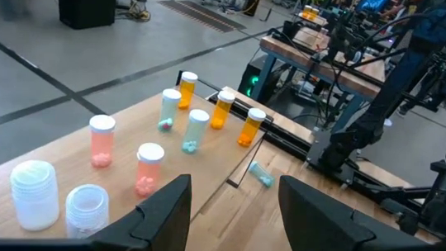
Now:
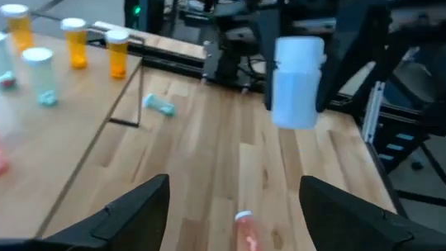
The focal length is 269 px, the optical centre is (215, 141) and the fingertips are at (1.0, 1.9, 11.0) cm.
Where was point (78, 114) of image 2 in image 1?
[206, 166]
